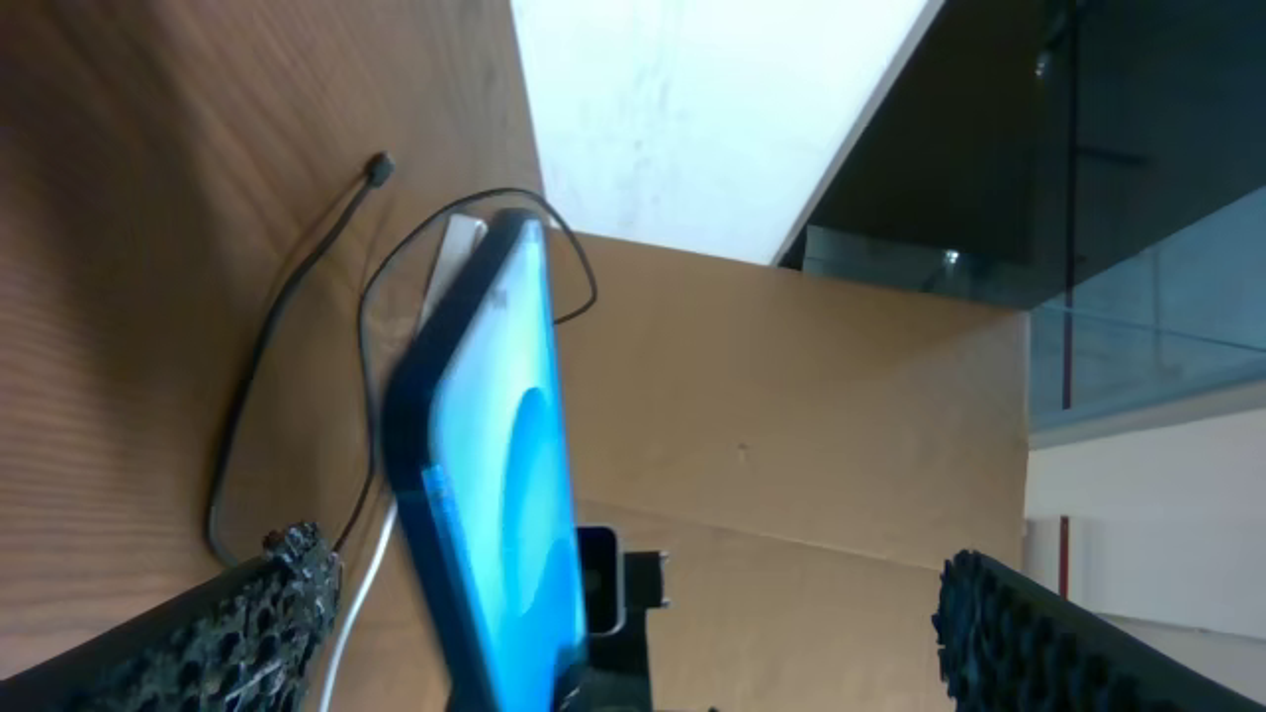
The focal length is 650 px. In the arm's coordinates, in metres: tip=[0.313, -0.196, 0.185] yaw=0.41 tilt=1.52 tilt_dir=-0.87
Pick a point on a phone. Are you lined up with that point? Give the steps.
Phone: at (471, 402)
Going straight down, the gripper lands at: (490, 559)
Offset right in the image ≈ 0.024 m, ignoring height (the point only appears left of the landing spot because of the viewpoint)
Offset up in the image ≈ 0.003 m
Image right, in the arm's axes = (cos(yaw), sin(yaw)) = (cos(0.41), sin(0.41)) = (0.917, 0.399)
Image up, in the arm's axes = (-sin(yaw), cos(yaw)) = (-0.399, 0.917)
Move = offset right * image right + offset up * image up = 0.024 * (0.917, 0.399) + 0.003 * (-0.399, 0.917) = (0.021, 0.012) m
New position = tip + move = (0.313, -0.196) + (0.021, 0.012) = (0.334, -0.184) m
Length of the move = sqrt(0.021^2 + 0.012^2) = 0.024 m
Lined up (within 0.02 m)? 0.024 >= 0.02, so no
